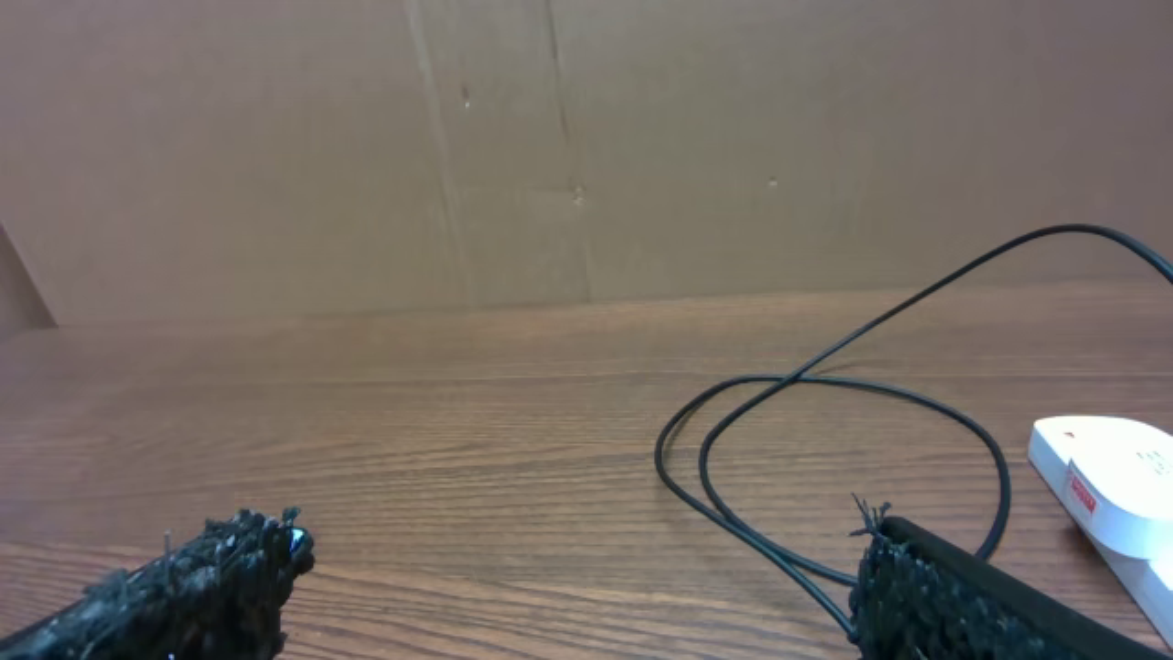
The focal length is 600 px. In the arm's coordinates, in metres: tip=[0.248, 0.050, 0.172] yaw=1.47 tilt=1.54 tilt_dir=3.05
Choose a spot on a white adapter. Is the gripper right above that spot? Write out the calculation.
White adapter: pixel (1102, 457)
Spot straight below the gripper: below the image
Gap right in the image ≈ 0.224 m
Gap up in the image ≈ 0.151 m
Image right, in the arm's axes = (cos(yaw), sin(yaw)) = (cos(1.47), sin(1.47)) = (0.101, 0.995)
Image up, in the arm's axes = (-sin(yaw), cos(yaw)) = (-0.995, 0.101)
Move = gap right · image right + gap up · image up = 0.224 · (0.101, 0.995) + 0.151 · (-0.995, 0.101) = (-0.128, 0.238) m
New position = tip + move = (0.248, 0.050) + (-0.128, 0.238) = (0.120, 0.288) m
Length of the move = √((-0.128)² + 0.238²) = 0.270 m
Lined up (within 0.02 m)? 0.270 ≥ 0.02, so no
